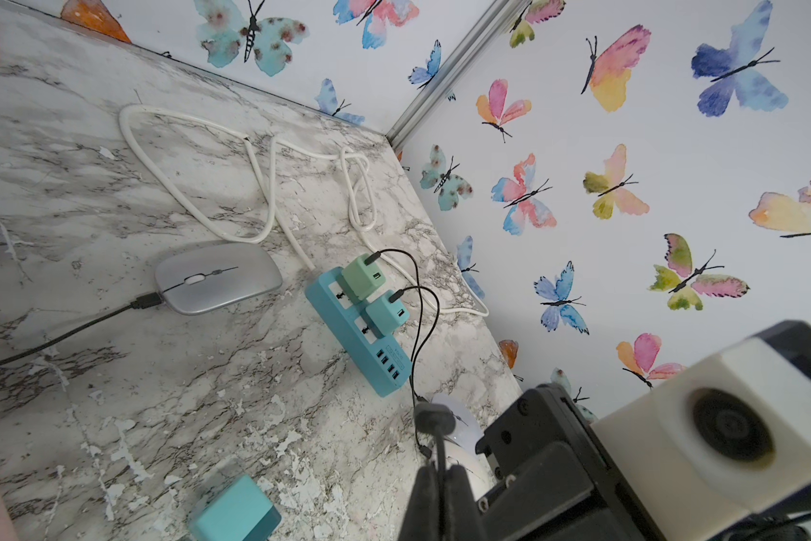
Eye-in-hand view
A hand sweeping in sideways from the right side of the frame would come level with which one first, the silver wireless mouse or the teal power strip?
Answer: The teal power strip
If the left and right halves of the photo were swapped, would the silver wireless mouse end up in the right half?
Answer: Yes
